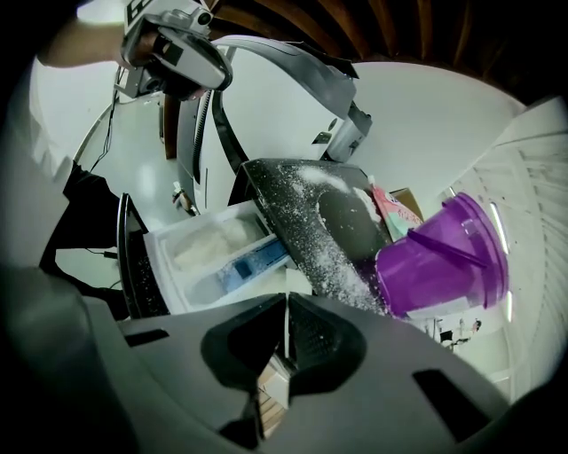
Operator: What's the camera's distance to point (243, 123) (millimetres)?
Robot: Roughly 317 millimetres
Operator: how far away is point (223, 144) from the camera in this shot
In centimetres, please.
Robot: Roughly 36.5 centimetres
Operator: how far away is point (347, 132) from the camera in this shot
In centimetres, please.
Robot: Roughly 75.9 centimetres
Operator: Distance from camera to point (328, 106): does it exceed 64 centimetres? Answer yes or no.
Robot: No
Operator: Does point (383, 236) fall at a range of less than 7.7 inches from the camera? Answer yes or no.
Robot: No
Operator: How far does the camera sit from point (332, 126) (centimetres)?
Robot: Roughly 41.6 centimetres
